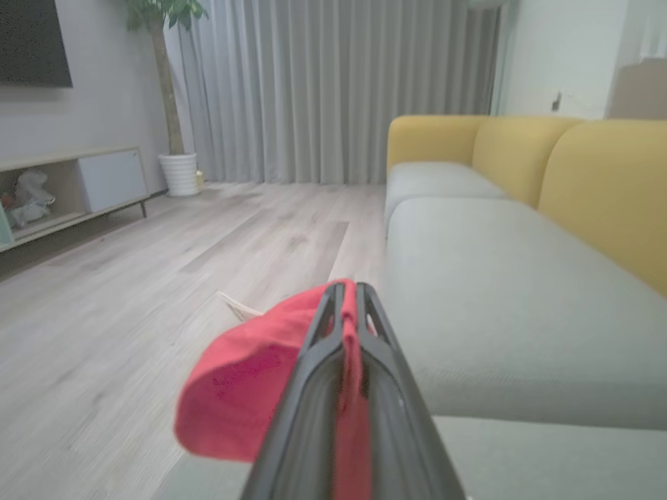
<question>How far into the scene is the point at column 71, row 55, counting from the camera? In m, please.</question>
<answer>2.30</answer>
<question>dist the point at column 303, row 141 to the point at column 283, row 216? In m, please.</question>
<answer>1.41</answer>
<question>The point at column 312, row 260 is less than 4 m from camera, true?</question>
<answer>yes</answer>
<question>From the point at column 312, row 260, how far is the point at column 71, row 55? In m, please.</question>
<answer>2.19</answer>
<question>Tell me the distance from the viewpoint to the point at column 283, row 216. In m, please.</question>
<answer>2.55</answer>
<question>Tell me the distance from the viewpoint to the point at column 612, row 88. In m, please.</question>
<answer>1.43</answer>
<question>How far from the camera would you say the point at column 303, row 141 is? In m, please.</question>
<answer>3.65</answer>
